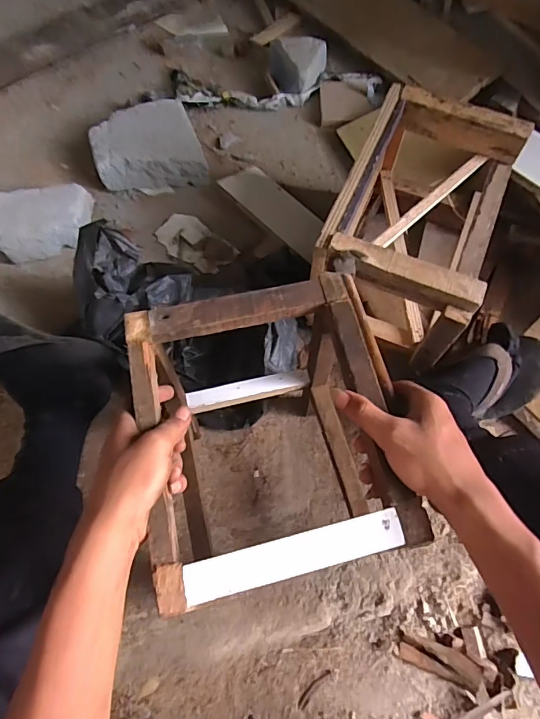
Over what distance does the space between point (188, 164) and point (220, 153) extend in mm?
120

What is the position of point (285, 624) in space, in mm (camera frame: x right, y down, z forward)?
(21, 364, 644)

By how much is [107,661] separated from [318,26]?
1.277m

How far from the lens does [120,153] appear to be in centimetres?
89.7

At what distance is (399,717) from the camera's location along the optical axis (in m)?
0.622

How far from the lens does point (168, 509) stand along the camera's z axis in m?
0.374

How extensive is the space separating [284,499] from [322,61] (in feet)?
3.087

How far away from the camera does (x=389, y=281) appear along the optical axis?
2.003 feet

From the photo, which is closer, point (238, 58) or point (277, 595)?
point (277, 595)

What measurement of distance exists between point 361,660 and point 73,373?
0.579 m

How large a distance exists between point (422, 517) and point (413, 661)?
41.2cm

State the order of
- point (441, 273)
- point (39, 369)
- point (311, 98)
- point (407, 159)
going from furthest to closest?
point (311, 98), point (407, 159), point (39, 369), point (441, 273)

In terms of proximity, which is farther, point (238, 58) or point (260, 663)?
point (238, 58)

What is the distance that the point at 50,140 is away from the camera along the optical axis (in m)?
1.015

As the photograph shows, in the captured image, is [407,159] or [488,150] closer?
[488,150]

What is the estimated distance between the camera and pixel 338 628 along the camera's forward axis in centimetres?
65.2

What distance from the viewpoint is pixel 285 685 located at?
2.080 feet

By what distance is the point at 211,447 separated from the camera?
731mm

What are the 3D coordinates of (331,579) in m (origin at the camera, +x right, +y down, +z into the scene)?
(0.086, 0.308, 0.656)

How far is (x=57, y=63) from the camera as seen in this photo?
1098 mm

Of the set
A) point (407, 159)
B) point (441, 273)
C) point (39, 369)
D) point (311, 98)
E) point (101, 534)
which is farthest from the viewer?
point (311, 98)

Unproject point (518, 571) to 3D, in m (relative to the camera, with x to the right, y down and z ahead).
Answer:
(0.169, 0.144, 0.319)

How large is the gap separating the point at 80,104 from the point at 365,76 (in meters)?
0.657
